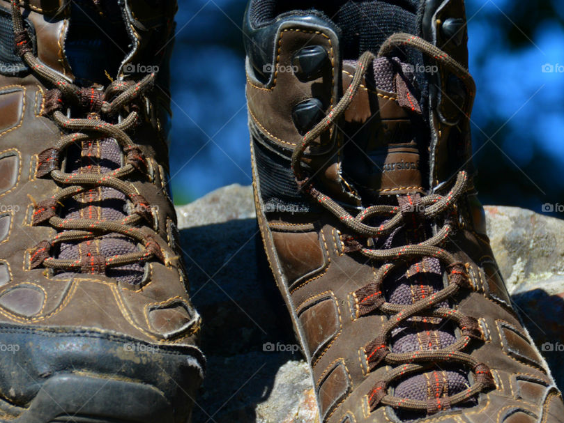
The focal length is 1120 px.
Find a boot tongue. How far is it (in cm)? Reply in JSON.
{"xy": [400, 185], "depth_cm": 50.0}
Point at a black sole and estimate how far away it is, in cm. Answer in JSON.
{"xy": [81, 410], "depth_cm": 42.4}
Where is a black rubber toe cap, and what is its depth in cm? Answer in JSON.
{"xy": [84, 385], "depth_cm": 42.4}
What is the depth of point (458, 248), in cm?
49.7
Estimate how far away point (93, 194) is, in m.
0.502
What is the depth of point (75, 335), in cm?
43.5
